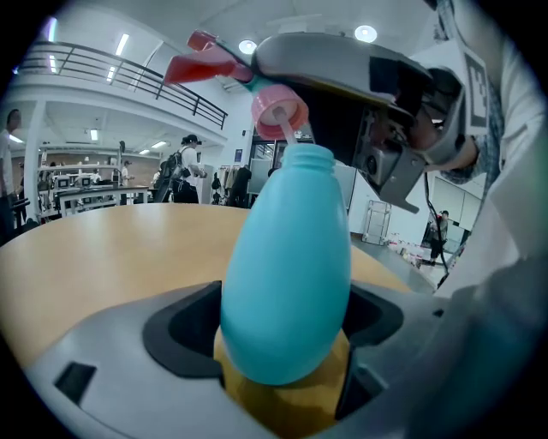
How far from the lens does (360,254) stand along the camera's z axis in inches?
12.80

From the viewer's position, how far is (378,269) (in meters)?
0.239

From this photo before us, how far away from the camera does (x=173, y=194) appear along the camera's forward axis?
1.299 m

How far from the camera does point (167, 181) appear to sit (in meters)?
1.268

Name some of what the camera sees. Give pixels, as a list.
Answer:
- thin tube (287, 131)
- red trigger (205, 61)
- blue bottle (292, 266)
